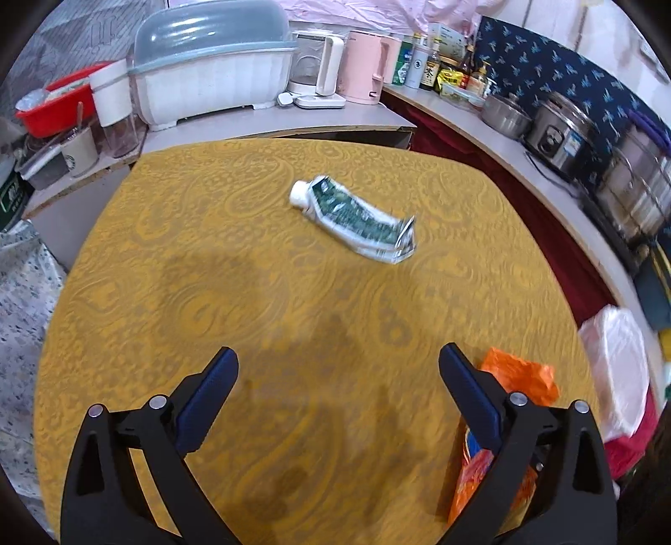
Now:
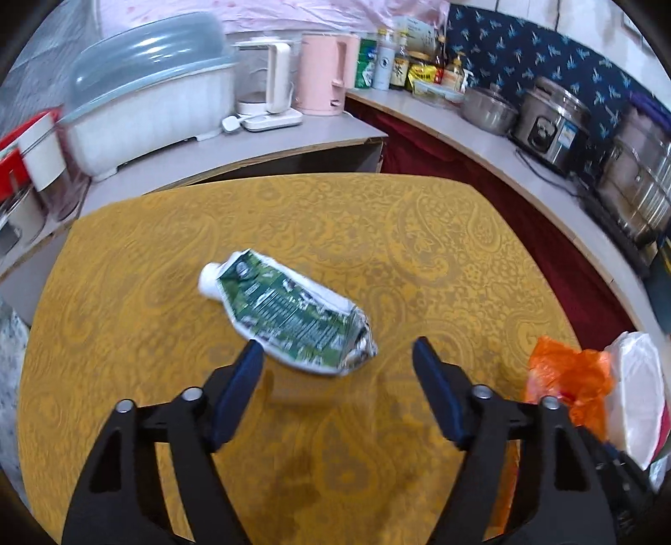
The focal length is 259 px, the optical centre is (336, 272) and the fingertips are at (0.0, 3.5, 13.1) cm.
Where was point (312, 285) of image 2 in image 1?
[370, 207]
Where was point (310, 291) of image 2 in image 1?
[369, 210]
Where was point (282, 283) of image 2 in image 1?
[350, 201]
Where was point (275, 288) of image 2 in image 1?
[345, 203]
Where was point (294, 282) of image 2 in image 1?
[358, 202]
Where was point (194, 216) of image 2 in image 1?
[269, 158]
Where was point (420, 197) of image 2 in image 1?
[442, 172]
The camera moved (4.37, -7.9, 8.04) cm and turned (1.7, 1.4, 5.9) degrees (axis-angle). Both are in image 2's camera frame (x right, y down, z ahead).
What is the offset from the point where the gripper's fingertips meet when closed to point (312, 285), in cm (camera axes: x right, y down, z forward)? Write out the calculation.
Match in image 1: (370, 207)
Lens distortion: small
Corrected for the turn = (370, 207) rotated by (-1.7, -1.4, -5.9) degrees = (357, 212)
Parallax in y = 212 − 285 = -73 px
Pixels from centre = 212 − 272 = -60 px
Depth = (focal length × move down − pixels from centre × move ahead) / parallax = (259 × (-7.9) − (-60) × 8.04) / (-73) = (-2046.1 − (-482.4)) / (-73) = -1563.7 / (-73) = 21.4 cm
Right of the camera = (x − centre x) × depth / focal length = (312 − 336) × 21.4 / 259 = -2.0 cm
Down from the camera = (y − centre y) × depth / focal length = (285 − 272) × 21.4 / 259 = 1.1 cm
Offset = (right, down, depth) − fingertips = (-2.0, 1.1, 21.4) − (0.0, 3.5, 13.1) = (-2.0, -2.4, 8.3) cm
Would closing now pinch that exact spot? no
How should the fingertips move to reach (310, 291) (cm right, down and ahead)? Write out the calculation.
Match in image 1: (369, 210)
Lens distortion: small
Corrected for the turn = (369, 210) rotated by (-1.7, -1.4, -5.9) degrees = (356, 215)
Parallax in y = 215 − 291 = -76 px
Pixels from centre = 215 − 272 = -57 px
Depth = (focal length × move down − pixels from centre × move ahead) / parallax = (259 × (-7.9) − (-57) × 8.04) / (-76) = (-2046.1 − (-458.28)) / (-76) = -1587.82 / (-76) = 20.9 cm
Right of the camera = (x − centre x) × depth / focal length = (310 − 336) × 20.9 / 259 = -2.1 cm
Down from the camera = (y − centre y) × depth / focal length = (291 − 272) × 20.9 / 259 = 1.5 cm
Offset = (right, down, depth) − fingertips = (-2.1, 1.5, 20.9) − (0.0, 3.5, 13.1) = (-2.1, -2.0, 7.8) cm
Would closing now pinch that exact spot? no
